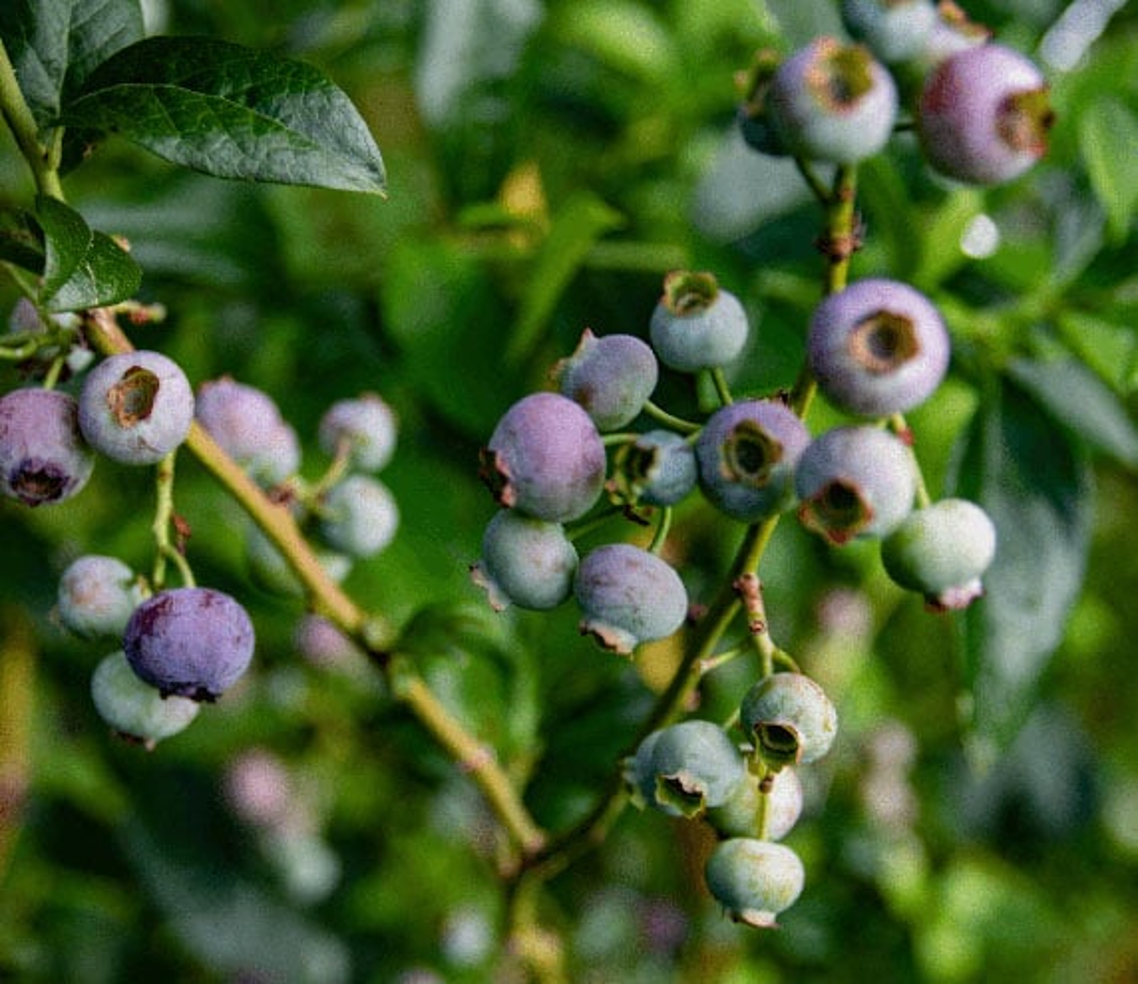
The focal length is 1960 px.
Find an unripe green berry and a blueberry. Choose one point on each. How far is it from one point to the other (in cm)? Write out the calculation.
Unripe green berry: pixel (942, 551), depth: about 20.0 cm
Blueberry: pixel (985, 116), depth: about 19.3 cm
Offset in the image plane: about 4.3 cm
Depth offset = 20.0 - 19.3 = 0.7 cm
Total distance = sqrt(offset in the image plane^2 + depth offset^2) = sqrt(4.3^2 + 0.7^2) = 4.4 cm
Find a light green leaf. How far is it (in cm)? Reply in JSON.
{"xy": [231, 114], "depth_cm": 20.9}
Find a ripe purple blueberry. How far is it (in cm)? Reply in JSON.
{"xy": [878, 348], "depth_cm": 19.1}
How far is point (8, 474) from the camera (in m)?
0.207
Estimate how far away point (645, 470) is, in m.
0.201
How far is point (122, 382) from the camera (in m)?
0.205
